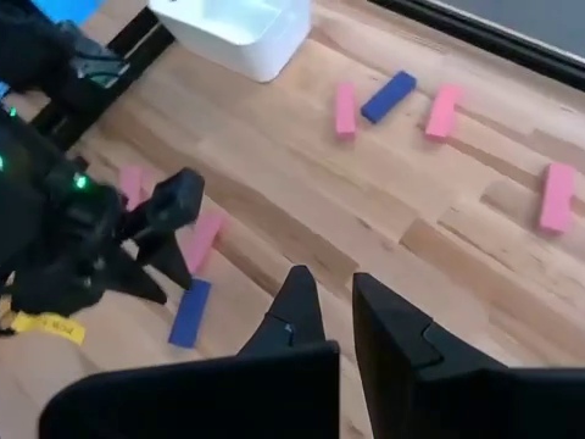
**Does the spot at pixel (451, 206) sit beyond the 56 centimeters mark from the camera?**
nope

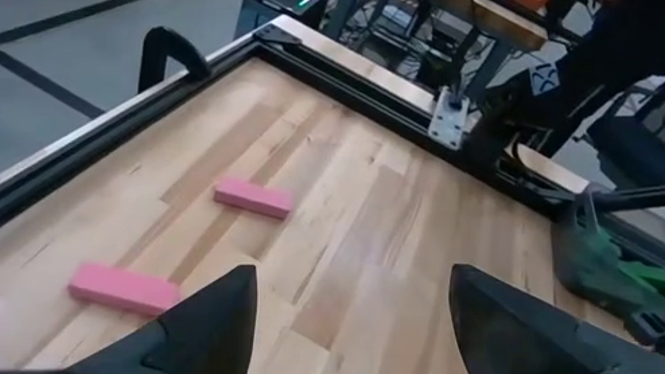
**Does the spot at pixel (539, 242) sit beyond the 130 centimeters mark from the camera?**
nope

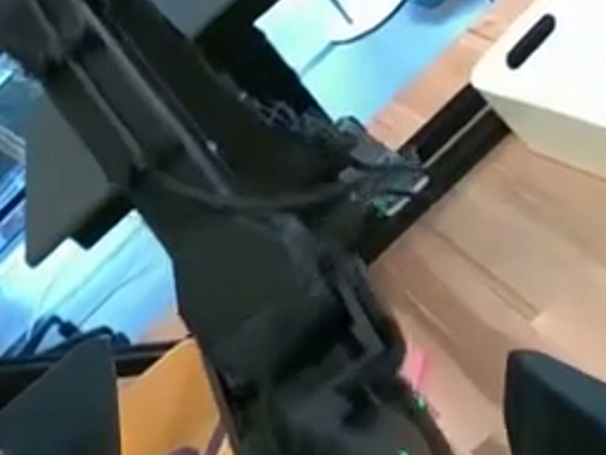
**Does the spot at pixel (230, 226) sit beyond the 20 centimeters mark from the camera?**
yep

